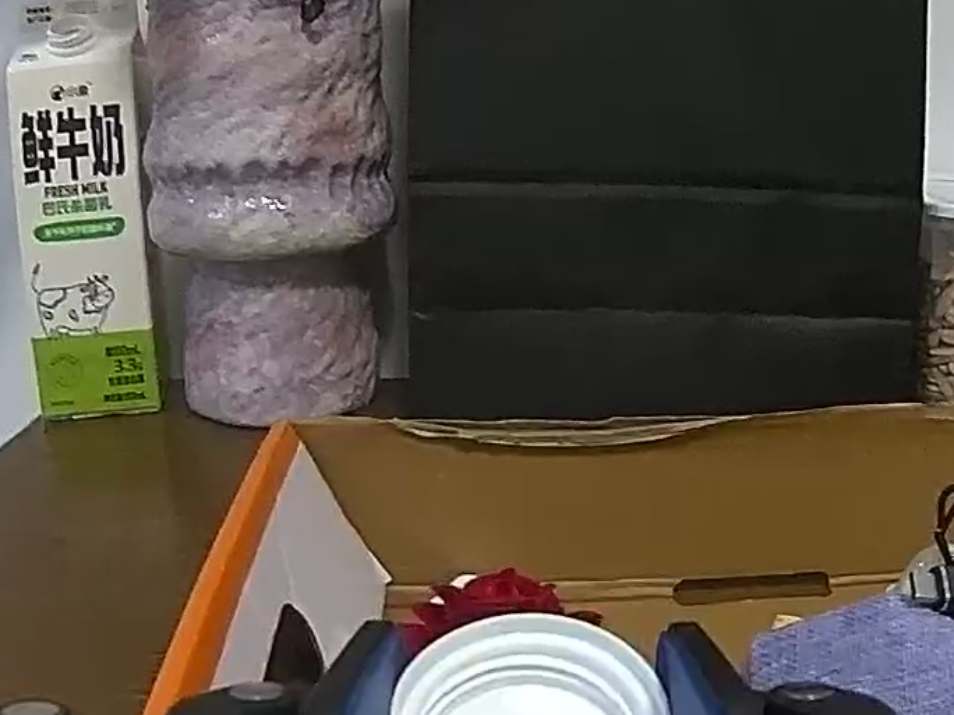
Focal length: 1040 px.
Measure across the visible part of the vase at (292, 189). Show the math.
Real span ≈ 12.7 cm
Edge pixels: (149, 198), (391, 183)
Apparent span = √((391 - 149)² + (198 - 183)²) = 242 px
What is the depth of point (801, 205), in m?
0.495
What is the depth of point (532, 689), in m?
0.137
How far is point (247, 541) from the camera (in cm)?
26.2
